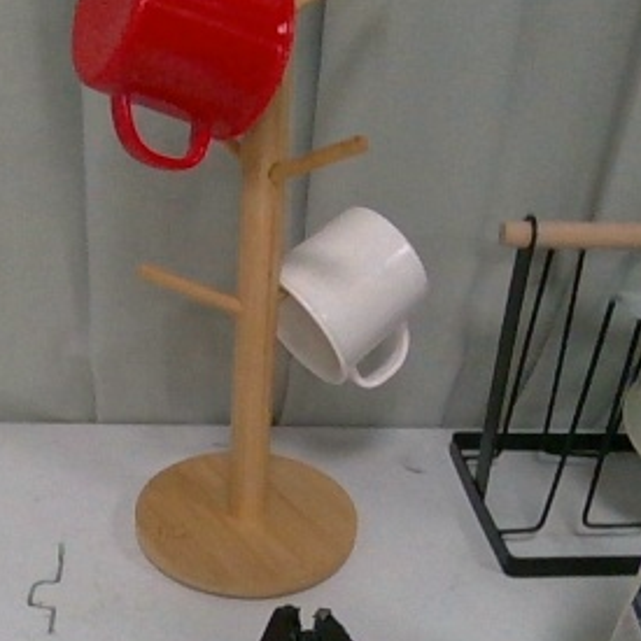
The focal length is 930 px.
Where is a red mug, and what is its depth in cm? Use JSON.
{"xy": [182, 31], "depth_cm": 36.1}
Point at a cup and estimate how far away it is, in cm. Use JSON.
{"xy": [353, 283], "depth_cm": 47.0}
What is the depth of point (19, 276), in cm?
56.2
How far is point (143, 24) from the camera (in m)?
0.355
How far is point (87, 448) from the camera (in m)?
0.616
